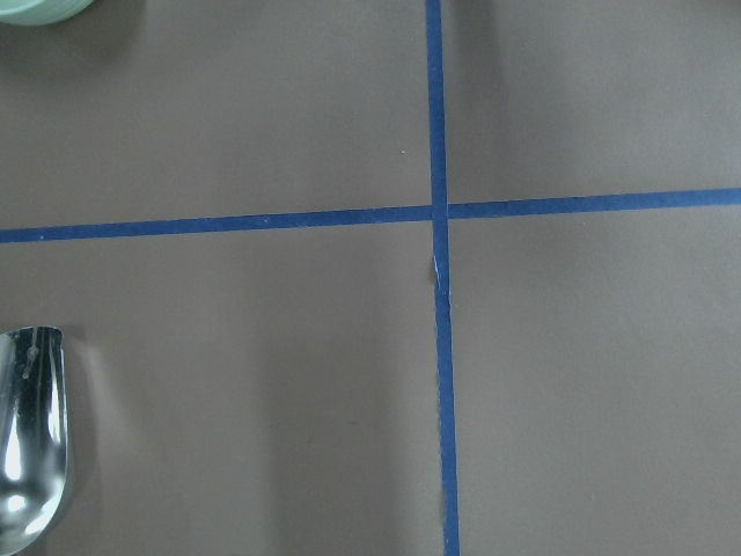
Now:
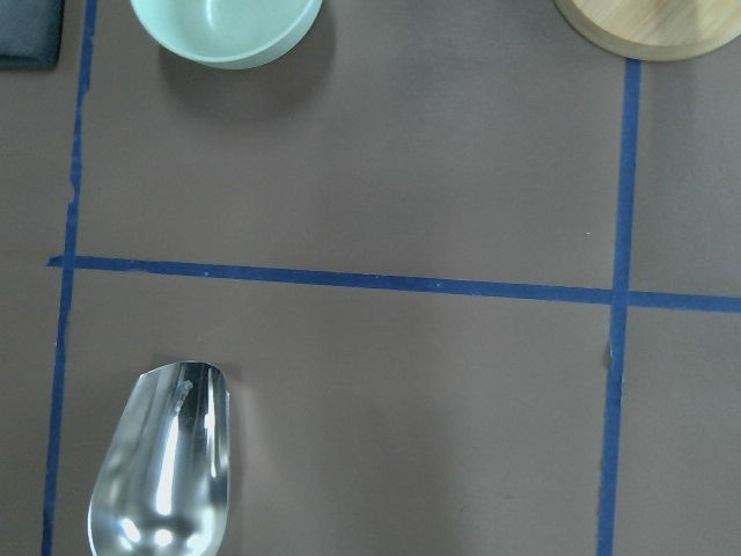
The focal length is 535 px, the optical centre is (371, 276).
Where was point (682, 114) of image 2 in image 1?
[482, 23]
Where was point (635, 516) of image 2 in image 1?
[475, 426]
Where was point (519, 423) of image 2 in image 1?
[356, 348]
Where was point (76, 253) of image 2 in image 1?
out of view
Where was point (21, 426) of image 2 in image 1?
out of view
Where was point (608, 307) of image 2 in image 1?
[430, 223]
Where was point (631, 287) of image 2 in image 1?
[449, 201]
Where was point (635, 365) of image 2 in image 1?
[460, 277]
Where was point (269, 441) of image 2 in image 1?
[118, 397]
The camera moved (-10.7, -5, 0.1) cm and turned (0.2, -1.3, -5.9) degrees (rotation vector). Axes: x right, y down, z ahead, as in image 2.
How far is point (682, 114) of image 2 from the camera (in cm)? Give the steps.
Match in image 1: (482, 23)
Lens distortion: small
Without the rotation = (482, 23) rotated by (-0.2, 1.3, 5.9) degrees = (520, 37)
Shift in x = 520 - 682 = -162 px
Pixels from centre = 520 - 371 = 149 px
Depth = (focal length * move right - pixels from centre * move ahead) / shift = (535 * (-10.7) - 149 * 0.1) / (-162) = (-5724.5 - 14.9) / (-162) = -5739.4 / (-162) = 35.4 cm
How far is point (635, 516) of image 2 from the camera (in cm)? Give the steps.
Match in image 1: (475, 426)
Lens distortion: small
Without the rotation = (475, 426) rotated by (-0.2, 1.3, 5.9) degrees = (472, 439)
Shift in x = 472 - 635 = -163 px
Pixels from centre = 472 - 371 = 101 px
Depth = (focal length * move right - pixels from centre * move ahead) / shift = (535 * (-10.7) - 101 * 0.1) / (-163) = (-5724.5 - 10.1) / (-163) = -5734.6 / (-163) = 35.2 cm
